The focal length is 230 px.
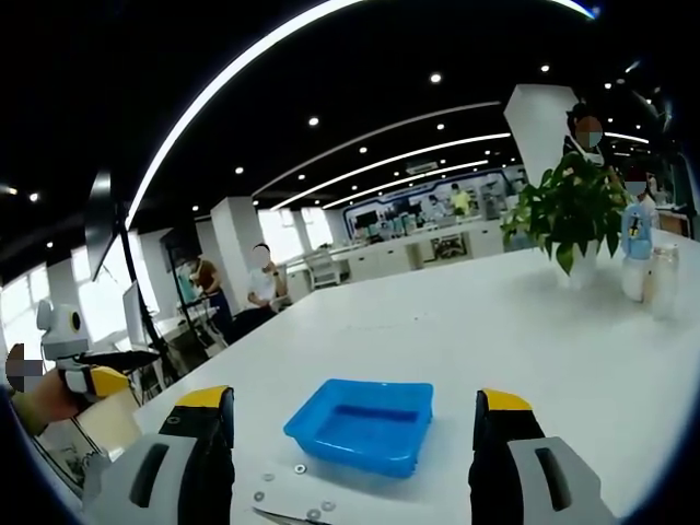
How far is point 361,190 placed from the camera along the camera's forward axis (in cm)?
510.3

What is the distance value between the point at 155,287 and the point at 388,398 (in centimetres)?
458.2

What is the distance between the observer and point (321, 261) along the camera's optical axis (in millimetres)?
3197

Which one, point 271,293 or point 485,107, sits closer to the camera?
point 271,293

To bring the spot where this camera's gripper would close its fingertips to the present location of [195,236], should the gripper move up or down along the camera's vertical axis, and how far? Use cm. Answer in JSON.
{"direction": "up", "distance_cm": 42.4}

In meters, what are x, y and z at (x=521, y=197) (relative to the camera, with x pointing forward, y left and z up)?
(0.466, -0.449, 0.224)

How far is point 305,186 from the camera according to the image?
4921 mm

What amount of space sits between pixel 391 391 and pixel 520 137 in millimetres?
3715

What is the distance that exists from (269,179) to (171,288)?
9.233ft

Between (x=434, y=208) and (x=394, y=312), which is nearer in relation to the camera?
(x=394, y=312)

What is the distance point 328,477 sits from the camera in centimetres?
20.2

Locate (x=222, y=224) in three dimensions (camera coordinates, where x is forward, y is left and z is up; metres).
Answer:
(3.792, 2.452, 1.071)

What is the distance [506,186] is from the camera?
421.6 cm

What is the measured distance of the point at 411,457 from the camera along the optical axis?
0.552 ft

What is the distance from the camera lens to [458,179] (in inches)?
182.05

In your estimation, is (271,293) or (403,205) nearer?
(271,293)

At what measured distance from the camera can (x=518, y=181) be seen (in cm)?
403.5

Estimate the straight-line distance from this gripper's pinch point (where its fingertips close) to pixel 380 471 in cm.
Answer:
16.8

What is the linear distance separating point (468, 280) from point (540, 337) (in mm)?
443

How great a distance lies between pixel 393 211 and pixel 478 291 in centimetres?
477.6

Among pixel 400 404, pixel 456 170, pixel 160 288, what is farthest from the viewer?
pixel 456 170

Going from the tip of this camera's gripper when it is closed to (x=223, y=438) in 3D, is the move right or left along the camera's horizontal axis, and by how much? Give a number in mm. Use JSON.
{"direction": "left", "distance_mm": 51}

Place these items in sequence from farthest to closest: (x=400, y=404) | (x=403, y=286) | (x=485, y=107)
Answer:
(x=485, y=107) > (x=403, y=286) > (x=400, y=404)

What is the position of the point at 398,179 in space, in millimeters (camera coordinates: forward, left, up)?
(4825, -1049, 2304)

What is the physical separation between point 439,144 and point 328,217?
3017 millimetres

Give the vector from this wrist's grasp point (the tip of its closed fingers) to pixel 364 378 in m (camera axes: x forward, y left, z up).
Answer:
(0.274, -0.019, -0.118)

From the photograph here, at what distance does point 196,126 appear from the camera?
5.662 ft
